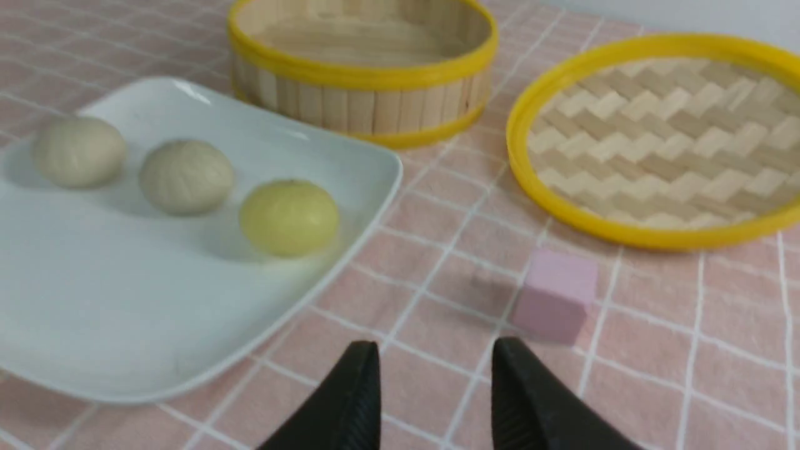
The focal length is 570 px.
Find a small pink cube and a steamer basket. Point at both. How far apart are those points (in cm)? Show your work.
Small pink cube: pixel (559, 288), depth: about 28.2 cm
Steamer basket: pixel (345, 89), depth: about 40.0 cm
Gap across the image: about 17.6 cm
Depth gap = 40.0 - 28.2 = 11.8 cm
Distance = sqrt(gap across the image^2 + depth gap^2) = sqrt(17.6^2 + 11.8^2) = 21.2 cm
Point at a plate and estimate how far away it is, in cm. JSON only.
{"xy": [142, 297], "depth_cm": 29.8}
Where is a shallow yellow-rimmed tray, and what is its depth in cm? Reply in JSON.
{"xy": [654, 130], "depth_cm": 44.0}
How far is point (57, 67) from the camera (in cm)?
49.9
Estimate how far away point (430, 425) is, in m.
0.256
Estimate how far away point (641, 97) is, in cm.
46.0
